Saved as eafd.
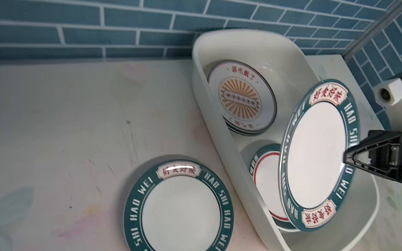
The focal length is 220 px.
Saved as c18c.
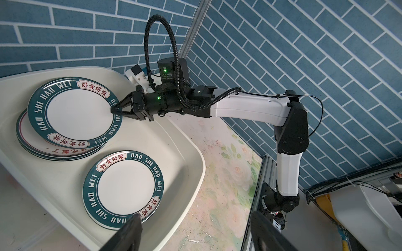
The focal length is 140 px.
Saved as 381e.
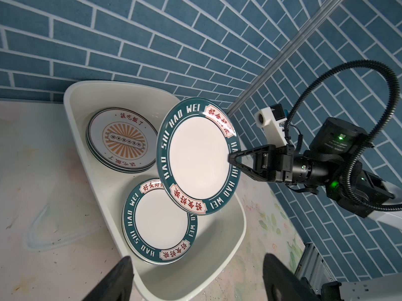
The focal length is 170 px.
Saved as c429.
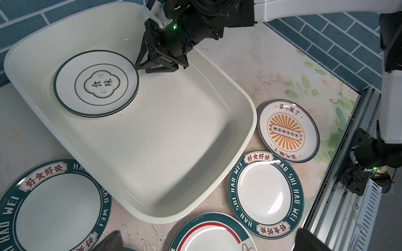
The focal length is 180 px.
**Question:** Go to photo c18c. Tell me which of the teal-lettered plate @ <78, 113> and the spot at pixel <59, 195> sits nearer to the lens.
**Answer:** the spot at pixel <59, 195>

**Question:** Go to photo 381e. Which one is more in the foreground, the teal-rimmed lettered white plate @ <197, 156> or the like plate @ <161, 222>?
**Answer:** the teal-rimmed lettered white plate

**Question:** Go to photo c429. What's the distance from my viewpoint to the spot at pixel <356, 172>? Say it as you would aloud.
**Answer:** seventeen inches

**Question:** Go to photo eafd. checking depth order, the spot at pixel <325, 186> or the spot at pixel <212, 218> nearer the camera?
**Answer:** the spot at pixel <325, 186>

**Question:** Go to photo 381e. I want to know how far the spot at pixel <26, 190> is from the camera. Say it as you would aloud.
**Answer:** eleven inches

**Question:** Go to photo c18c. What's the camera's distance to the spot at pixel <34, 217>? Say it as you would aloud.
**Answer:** eleven inches

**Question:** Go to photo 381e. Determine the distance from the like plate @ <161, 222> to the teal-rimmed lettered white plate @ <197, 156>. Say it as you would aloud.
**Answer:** eight inches

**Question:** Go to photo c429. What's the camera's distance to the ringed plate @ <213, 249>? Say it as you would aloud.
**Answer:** thirteen inches

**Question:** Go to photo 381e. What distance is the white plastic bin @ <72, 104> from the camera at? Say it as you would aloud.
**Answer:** fourteen inches

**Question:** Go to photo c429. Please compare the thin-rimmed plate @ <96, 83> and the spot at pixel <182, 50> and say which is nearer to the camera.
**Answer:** the spot at pixel <182, 50>

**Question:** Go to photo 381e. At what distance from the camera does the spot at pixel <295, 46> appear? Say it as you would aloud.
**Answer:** twenty-nine inches

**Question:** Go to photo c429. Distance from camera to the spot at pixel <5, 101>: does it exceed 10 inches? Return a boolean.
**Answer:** true

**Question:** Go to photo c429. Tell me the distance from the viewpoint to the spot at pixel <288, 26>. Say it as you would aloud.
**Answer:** twenty-eight inches

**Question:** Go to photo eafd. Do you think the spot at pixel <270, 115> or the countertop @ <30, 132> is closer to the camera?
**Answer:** the countertop @ <30, 132>

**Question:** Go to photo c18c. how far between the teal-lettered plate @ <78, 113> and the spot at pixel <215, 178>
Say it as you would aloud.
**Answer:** nineteen inches

